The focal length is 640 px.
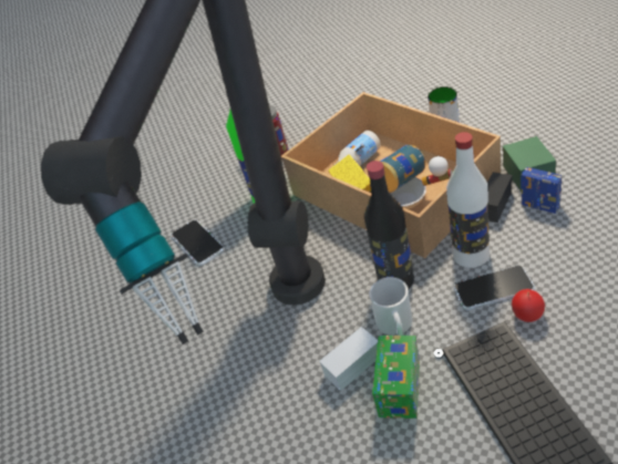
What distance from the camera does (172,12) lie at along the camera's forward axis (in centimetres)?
90.0

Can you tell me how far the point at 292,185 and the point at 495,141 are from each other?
0.486 m

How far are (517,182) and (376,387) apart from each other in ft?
2.043

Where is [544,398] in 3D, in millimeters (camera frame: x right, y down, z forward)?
(386, 272, 1046)

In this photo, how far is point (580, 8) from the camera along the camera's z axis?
194.1 centimetres

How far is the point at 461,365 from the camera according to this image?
1.123m

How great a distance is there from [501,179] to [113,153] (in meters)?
0.864

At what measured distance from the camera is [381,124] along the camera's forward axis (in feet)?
5.415

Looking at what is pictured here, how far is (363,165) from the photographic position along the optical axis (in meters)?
1.602

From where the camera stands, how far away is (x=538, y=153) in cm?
140.5

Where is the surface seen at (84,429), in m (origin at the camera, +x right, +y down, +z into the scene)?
(-0.410, 0.361, 1.227)

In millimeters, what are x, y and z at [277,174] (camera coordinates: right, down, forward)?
(-56, -104, 1158)

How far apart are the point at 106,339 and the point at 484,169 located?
2.886 ft

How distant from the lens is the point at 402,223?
118.0cm

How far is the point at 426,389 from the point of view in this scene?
1.125m

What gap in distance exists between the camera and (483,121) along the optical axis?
1634 millimetres

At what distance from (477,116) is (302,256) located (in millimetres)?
680
